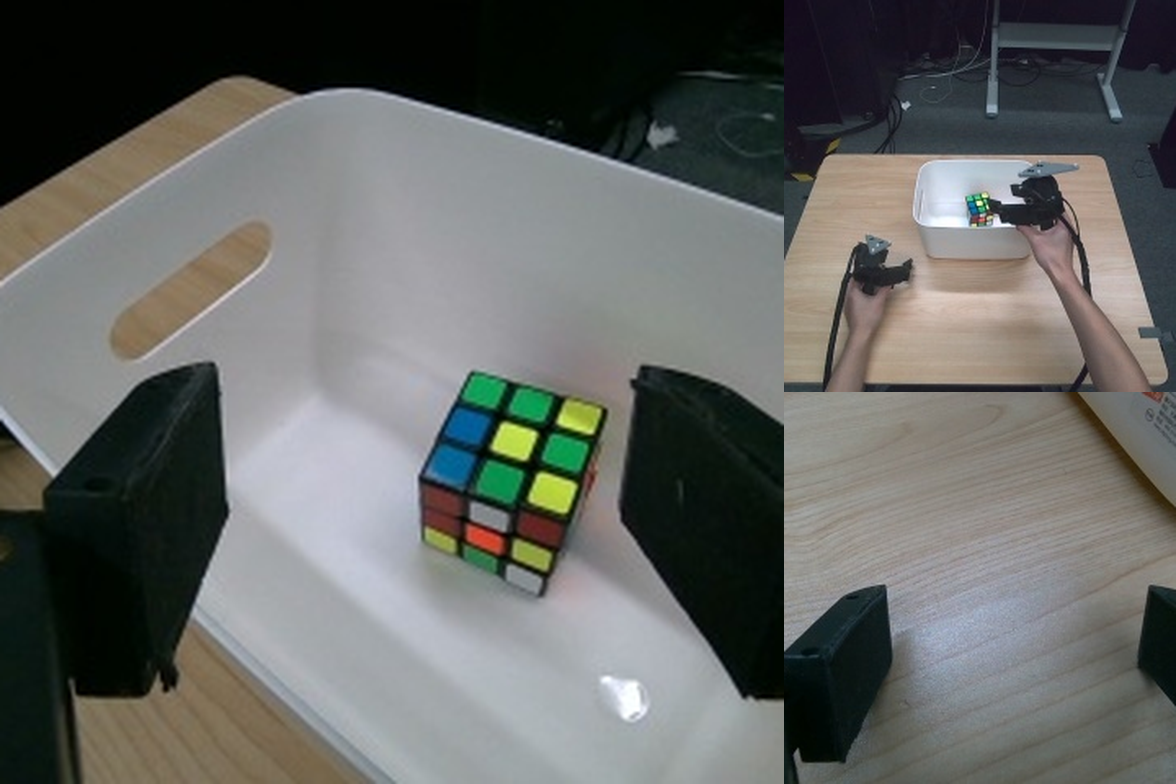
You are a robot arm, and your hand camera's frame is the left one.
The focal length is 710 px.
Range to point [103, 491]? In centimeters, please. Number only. 6.8
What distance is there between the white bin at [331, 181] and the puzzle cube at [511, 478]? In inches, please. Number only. 5.8
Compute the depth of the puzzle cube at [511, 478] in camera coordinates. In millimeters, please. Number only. 258
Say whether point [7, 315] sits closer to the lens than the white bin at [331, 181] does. Yep
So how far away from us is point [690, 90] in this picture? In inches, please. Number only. 67.7
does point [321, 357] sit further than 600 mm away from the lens Nope
